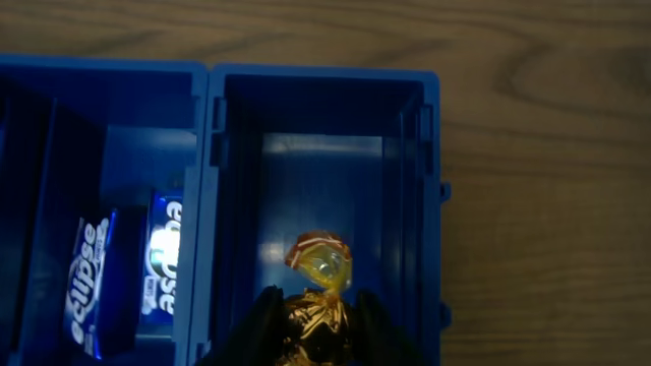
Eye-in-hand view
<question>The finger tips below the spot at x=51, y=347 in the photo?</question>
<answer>No.</answer>
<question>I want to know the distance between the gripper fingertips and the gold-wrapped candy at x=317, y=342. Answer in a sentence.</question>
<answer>From the end effector fingertips to the gold-wrapped candy at x=317, y=342 it is 2.2 centimetres.</answer>
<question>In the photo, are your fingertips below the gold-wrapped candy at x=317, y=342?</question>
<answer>No.</answer>
